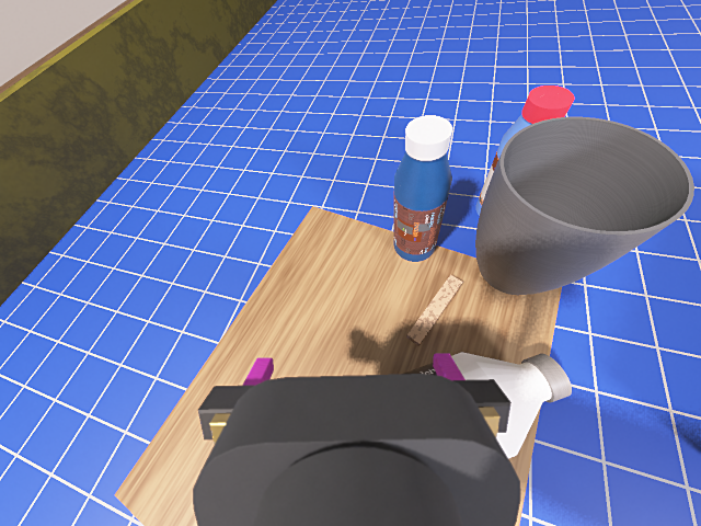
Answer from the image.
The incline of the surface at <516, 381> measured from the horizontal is 33°.
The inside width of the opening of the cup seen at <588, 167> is 9 cm.
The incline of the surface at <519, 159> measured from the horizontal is 89°.
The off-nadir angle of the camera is 30°.
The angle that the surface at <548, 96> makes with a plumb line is 90°.
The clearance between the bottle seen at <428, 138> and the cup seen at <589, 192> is 3 cm.
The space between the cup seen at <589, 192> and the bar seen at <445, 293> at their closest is 2 cm.
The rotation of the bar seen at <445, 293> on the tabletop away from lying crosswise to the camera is 50°.
